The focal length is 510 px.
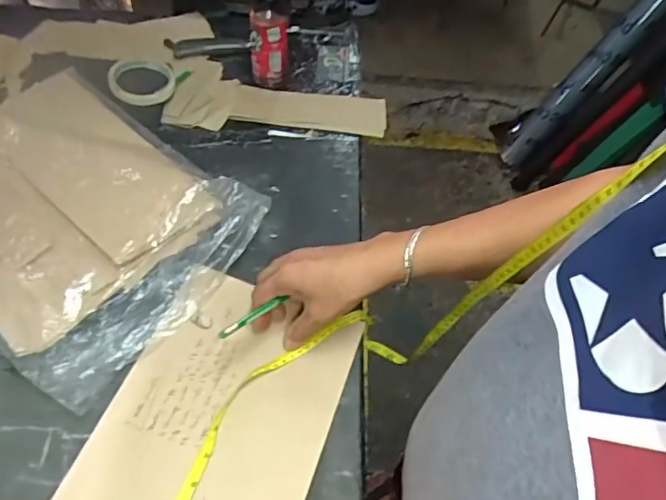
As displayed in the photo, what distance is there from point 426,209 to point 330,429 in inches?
58.61

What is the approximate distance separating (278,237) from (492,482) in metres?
0.41

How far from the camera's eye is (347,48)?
898 mm

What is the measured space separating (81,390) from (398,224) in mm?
1500

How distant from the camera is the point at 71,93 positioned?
74.6 centimetres

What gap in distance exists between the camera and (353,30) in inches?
36.33

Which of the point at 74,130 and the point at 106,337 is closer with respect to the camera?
the point at 106,337

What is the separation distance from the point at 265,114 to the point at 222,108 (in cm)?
6.6

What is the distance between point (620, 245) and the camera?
26.0 cm

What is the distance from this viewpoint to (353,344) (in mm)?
542

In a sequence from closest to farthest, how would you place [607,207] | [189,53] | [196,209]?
1. [607,207]
2. [196,209]
3. [189,53]

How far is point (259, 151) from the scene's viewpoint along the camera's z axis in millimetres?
716

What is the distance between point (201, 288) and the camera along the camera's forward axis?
0.56 meters

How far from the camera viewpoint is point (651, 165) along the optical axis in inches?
10.72

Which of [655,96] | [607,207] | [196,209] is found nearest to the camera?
[607,207]

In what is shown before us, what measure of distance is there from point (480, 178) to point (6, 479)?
1831 millimetres

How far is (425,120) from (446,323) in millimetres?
1707

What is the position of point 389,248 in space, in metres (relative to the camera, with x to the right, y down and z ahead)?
(0.053, -0.002, 0.473)

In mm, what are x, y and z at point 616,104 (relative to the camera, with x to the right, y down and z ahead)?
(978, -501, 1749)

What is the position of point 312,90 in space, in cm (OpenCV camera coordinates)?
(-3.5, -26.8, 84.9)

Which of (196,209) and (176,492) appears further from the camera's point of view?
(196,209)

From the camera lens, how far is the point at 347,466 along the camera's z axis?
0.47 m

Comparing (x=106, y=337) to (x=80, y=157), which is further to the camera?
(x=80, y=157)
